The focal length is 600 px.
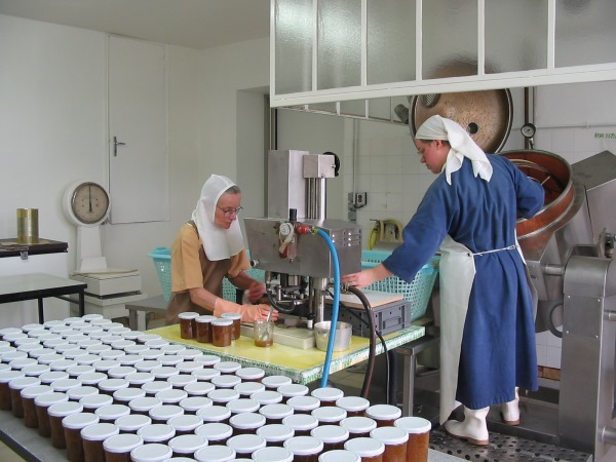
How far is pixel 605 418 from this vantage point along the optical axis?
2.56m

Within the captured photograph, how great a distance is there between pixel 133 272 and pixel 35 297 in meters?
1.31

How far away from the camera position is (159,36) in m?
5.81

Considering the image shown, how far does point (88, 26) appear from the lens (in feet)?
17.7

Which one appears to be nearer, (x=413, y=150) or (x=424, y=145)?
(x=424, y=145)

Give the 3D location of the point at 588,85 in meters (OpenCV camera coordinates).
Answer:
(1.75, -0.90, 3.73)

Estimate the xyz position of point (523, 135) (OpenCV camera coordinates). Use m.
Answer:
(1.38, -0.61, 3.84)

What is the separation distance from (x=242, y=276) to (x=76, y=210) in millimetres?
3050

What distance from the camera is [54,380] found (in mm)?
1518

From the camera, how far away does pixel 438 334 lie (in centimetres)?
268

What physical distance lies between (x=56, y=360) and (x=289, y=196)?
0.89m

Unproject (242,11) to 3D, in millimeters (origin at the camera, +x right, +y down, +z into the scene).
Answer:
(-537, -1806, 4941)

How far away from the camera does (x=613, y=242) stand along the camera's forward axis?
8.75 ft

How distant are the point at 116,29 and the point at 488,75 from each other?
4.13 meters

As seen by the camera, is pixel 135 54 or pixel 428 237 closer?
pixel 428 237

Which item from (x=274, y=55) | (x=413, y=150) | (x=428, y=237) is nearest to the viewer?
(x=428, y=237)

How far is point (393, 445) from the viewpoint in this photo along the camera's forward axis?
4.04 ft

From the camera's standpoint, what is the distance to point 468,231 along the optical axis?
2.51 m

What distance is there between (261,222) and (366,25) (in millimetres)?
1313

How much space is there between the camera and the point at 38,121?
5.27 meters

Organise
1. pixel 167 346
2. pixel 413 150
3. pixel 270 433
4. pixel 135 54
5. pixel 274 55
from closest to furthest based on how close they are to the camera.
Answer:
pixel 270 433
pixel 167 346
pixel 274 55
pixel 413 150
pixel 135 54

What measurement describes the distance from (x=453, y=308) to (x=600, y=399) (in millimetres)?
701
